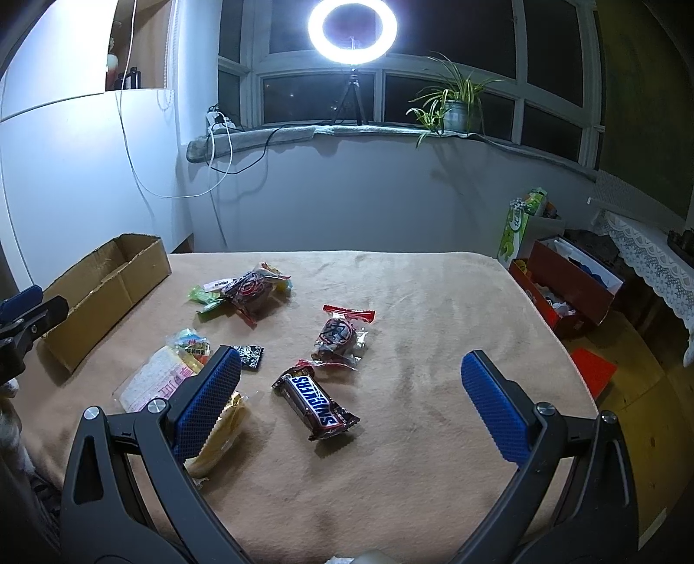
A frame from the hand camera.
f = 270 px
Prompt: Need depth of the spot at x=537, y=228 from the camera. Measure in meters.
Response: Its depth is about 0.699 m.

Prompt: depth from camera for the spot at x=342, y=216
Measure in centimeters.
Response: Maybe 81.1 cm.

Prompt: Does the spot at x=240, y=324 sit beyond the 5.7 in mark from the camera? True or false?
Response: True.

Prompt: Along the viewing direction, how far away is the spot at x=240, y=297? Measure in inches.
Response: Roughly 11.5 in.

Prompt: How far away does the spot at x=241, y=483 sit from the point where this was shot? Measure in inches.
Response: Roughly 5.5 in from the viewpoint.

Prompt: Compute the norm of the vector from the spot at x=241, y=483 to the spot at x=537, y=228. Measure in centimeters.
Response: About 93.8 cm.

